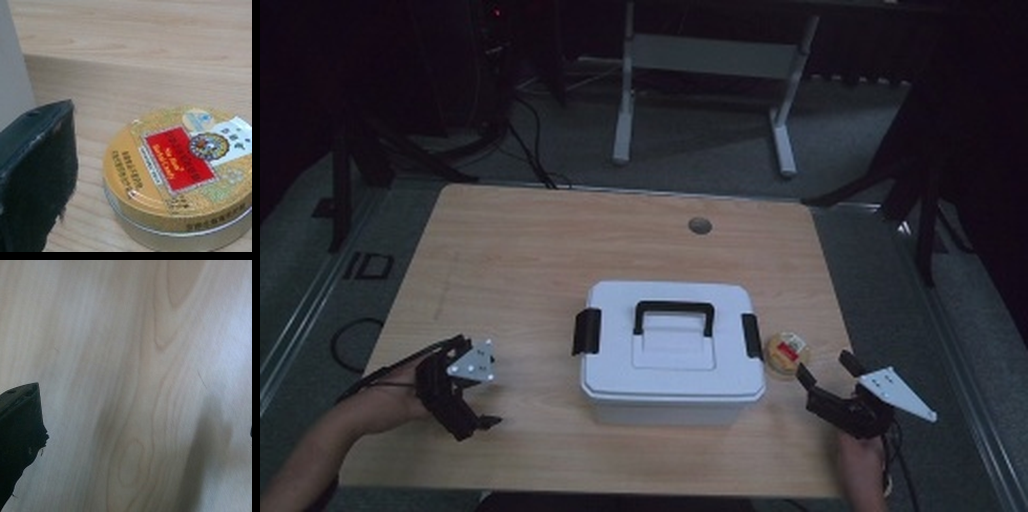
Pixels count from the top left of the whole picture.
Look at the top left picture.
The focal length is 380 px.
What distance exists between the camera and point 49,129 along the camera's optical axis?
0.280ft

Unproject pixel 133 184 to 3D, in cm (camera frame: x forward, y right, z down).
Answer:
(15.4, 0.3, 2.3)

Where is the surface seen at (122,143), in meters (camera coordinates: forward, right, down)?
(0.175, -0.001, 0.008)

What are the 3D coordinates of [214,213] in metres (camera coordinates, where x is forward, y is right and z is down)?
(0.138, 0.033, 0.032)

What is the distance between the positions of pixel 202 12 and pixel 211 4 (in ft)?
0.09

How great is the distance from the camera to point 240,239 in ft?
0.50

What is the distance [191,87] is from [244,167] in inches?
4.25

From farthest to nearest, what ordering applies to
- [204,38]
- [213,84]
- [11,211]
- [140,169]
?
1. [204,38]
2. [213,84]
3. [140,169]
4. [11,211]

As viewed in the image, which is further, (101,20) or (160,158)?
(101,20)

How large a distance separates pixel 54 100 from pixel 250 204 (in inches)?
6.21

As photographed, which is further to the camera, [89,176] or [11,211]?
[89,176]

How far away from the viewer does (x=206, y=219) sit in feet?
0.46

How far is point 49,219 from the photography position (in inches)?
3.43

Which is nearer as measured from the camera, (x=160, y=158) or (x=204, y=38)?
(x=160, y=158)

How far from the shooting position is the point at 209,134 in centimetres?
17.2

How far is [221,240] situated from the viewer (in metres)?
0.15

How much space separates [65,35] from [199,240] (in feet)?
0.82

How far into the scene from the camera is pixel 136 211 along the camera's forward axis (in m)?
0.15

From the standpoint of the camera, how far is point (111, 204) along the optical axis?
6.35 inches

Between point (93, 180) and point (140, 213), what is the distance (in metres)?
0.05

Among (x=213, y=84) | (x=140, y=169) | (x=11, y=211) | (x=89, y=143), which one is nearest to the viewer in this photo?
(x=11, y=211)

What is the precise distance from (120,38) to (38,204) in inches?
10.31

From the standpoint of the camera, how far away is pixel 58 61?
30.6cm
